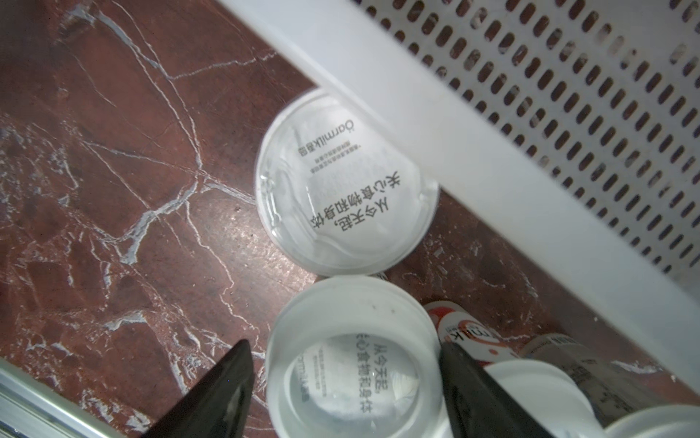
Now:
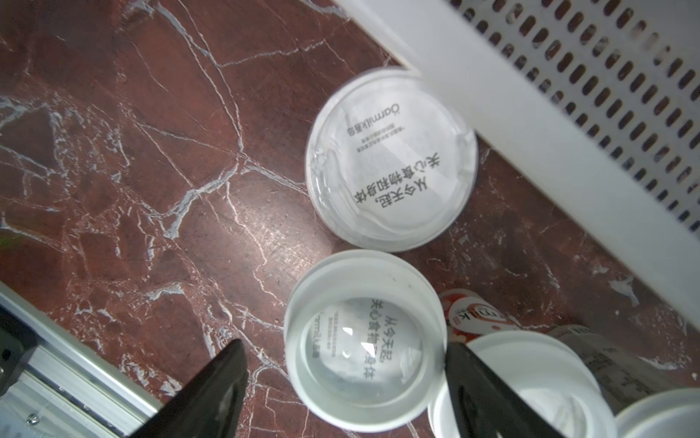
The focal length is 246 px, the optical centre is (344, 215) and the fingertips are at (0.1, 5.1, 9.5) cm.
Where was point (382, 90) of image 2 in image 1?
[334, 106]
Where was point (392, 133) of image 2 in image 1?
[348, 152]
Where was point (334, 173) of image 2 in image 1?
[287, 195]
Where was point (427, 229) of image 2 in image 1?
[393, 252]
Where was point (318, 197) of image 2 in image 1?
[271, 222]
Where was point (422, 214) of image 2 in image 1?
[386, 236]
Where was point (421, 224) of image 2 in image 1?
[385, 247]
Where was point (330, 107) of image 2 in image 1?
[278, 126]
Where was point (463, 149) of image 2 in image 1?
[421, 169]
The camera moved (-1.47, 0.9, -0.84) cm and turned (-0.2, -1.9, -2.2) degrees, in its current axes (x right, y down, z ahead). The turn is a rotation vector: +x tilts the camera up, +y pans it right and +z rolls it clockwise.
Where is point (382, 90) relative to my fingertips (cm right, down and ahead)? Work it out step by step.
Match in image 1: (334, 106)
Lens distortion: small
Without the rotation = (334, 106) rotated by (0.2, 1.9, 2.2) degrees = (346, 105)
Parallax in x = 346 − 382 = -36 px
Pixels from centre = 346 − 344 = 2 px
Depth = (focal length × move right − pixels from centre × move ahead) / parallax = (246 × (-1.47) − 2 × (-0.84)) / (-36) = (-361.62 − (-1.68)) / (-36) = -359.94 / (-36) = 10.0 cm
Right of the camera ≈ 1.6 cm
Down from the camera ≈ -4.7 cm
From the fingertips = (right, down, depth) − fingertips = (1.6, -4.7, 10.0) − (0.1, 5.1, 9.5) = (1.5, -9.8, 0.5) cm
If I closed now, would that point be between the fingertips? no
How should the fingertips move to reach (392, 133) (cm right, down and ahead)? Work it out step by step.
Match in image 1: (348, 152)
Lens distortion: small
Without the rotation = (348, 152) rotated by (0.2, 1.9, 2.2) degrees = (359, 151)
Parallax in x = 359 − 392 = -33 px
Pixels from centre = 359 − 344 = 15 px
Depth = (focal length × move right − pixels from centre × move ahead) / parallax = (246 × (-1.47) − 15 × (-0.84)) / (-33) = (-361.62 − (-12.6)) / (-33) = -349.02 / (-33) = 10.6 cm
Right of the camera ≈ 2.1 cm
Down from the camera ≈ -3.3 cm
From the fingertips = (right, down, depth) − fingertips = (2.1, -3.3, 10.6) − (0.1, 5.1, 9.5) = (2.0, -8.4, 1.1) cm
If I closed now, would that point be between the fingertips? no
